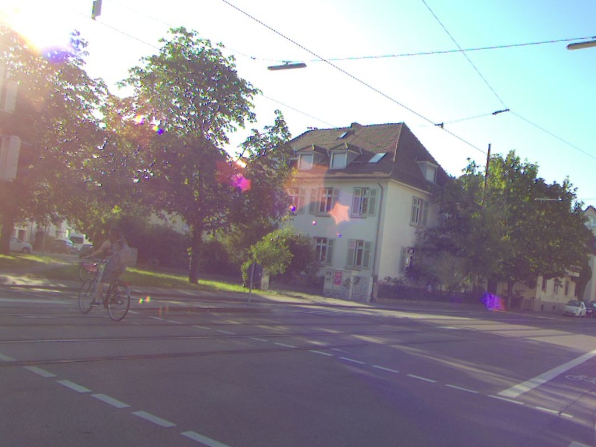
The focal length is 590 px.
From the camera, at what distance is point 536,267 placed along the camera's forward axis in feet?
144

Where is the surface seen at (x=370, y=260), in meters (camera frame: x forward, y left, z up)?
(37.65, -4.71, -2.27)

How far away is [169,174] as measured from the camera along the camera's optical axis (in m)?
26.2

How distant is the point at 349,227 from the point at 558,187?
1860 cm

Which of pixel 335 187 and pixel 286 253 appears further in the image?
pixel 335 187

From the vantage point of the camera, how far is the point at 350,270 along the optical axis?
3868 cm

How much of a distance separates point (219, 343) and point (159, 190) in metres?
16.6

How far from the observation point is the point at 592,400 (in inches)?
342

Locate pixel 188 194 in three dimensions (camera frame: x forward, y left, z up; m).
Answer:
(31.61, 5.48, 1.38)

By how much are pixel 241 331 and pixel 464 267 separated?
2856 centimetres

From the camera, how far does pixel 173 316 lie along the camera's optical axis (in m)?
14.2

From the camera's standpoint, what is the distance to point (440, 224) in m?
42.1

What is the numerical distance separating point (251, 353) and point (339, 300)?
23.1 m

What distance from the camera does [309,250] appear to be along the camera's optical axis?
37685mm

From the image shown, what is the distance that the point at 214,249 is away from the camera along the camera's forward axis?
1671 inches

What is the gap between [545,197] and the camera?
45239 millimetres

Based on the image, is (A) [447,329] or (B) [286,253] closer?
(A) [447,329]

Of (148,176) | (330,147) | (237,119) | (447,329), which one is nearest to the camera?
(447,329)

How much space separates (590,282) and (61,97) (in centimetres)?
6375

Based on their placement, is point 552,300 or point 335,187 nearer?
point 335,187

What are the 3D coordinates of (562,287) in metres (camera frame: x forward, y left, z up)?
(49.38, -23.45, -5.39)

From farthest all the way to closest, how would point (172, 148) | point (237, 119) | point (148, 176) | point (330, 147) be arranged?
point (330, 147), point (237, 119), point (148, 176), point (172, 148)

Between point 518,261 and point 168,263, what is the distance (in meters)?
26.5
